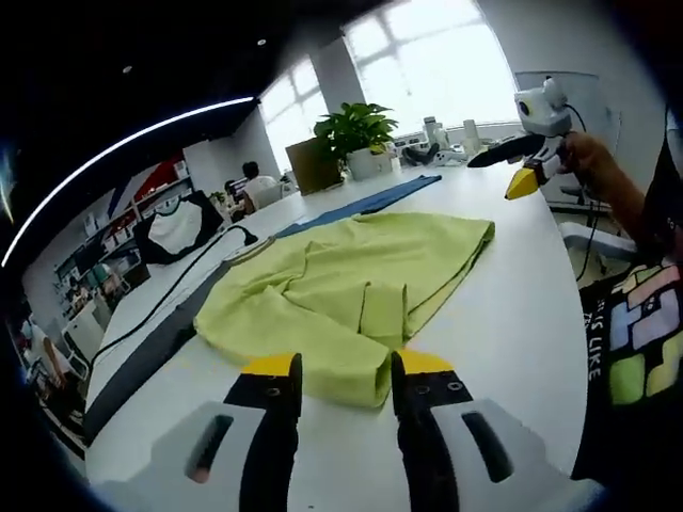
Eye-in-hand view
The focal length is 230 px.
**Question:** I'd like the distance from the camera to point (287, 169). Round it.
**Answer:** 397 cm

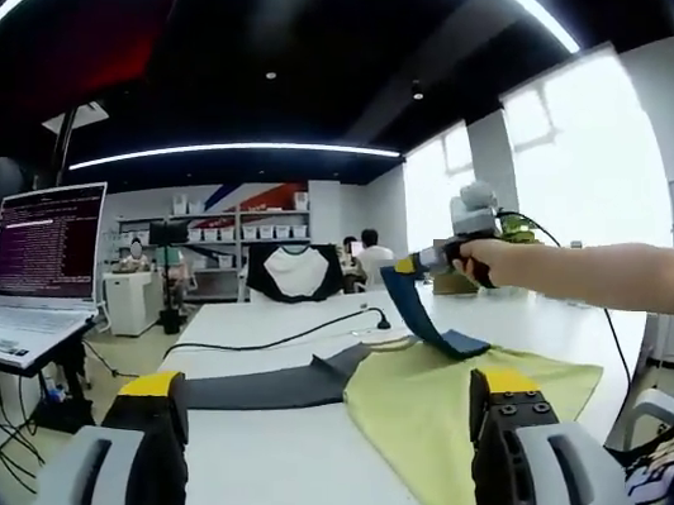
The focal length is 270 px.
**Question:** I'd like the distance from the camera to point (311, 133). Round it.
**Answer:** 381 cm

